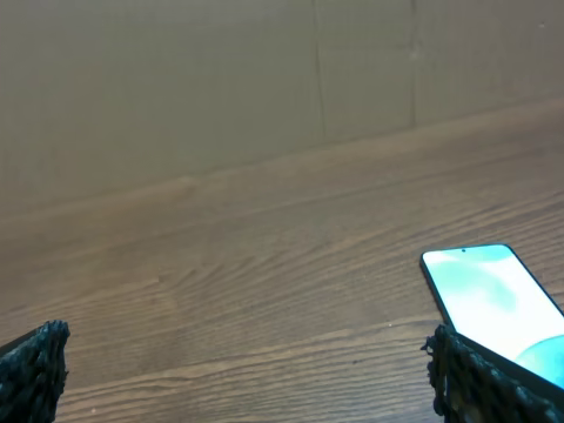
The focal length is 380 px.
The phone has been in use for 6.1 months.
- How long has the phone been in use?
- The phone has been in use for 6.1 months.
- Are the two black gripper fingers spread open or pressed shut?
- The gripper fingers are spread open.
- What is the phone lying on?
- A brown wooden surface
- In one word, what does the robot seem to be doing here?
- Reaching
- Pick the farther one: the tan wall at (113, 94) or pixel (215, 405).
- The tan wall at (113, 94).
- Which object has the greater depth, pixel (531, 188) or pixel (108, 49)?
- Pixel (108, 49).
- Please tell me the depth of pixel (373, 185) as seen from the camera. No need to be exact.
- 0.49 m.
